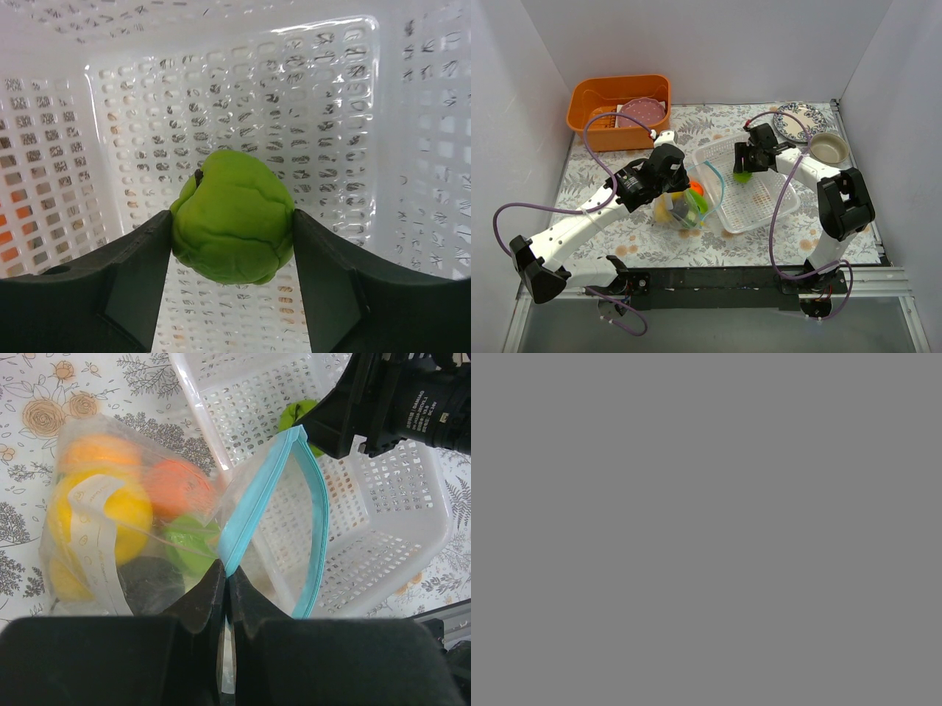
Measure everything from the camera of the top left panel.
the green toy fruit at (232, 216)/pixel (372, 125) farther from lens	pixel (372, 125)
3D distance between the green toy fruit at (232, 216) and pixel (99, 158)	13.1 cm
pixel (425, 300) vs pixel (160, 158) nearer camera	pixel (425, 300)
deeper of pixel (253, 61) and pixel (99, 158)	pixel (99, 158)
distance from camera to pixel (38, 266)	17.9 cm
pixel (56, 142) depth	18.5 cm
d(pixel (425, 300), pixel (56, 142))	20.6 cm
